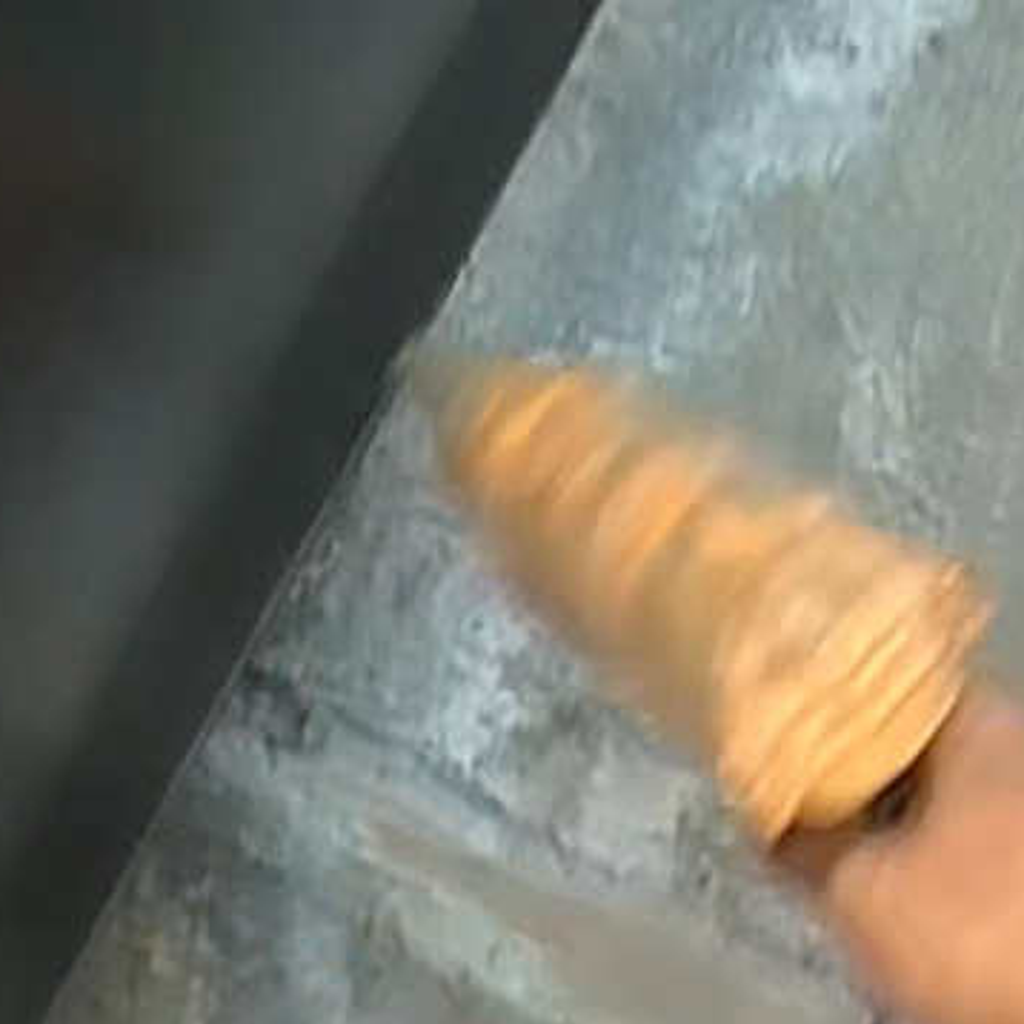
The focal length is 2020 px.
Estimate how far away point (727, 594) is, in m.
0.49
